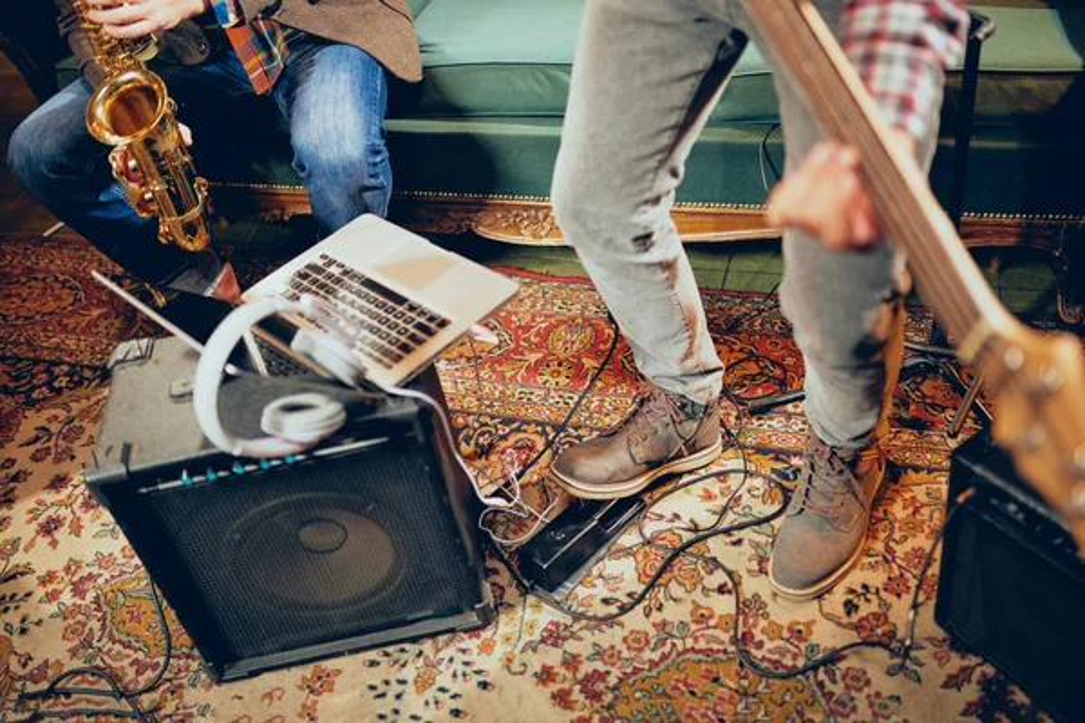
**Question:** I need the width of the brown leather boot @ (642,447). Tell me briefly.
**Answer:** About 11 cm across.

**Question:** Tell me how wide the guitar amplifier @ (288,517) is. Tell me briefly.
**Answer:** I'd put it at 41 cm.

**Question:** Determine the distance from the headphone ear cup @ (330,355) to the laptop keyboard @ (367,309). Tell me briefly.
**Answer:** About 17 cm.

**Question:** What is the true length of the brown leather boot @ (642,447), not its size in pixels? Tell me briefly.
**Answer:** 27 cm or so.

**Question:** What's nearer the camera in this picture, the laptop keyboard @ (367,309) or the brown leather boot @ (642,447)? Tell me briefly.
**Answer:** The nearer one is the laptop keyboard.

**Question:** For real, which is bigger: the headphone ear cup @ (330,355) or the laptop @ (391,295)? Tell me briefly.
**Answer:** I'd go with the laptop.

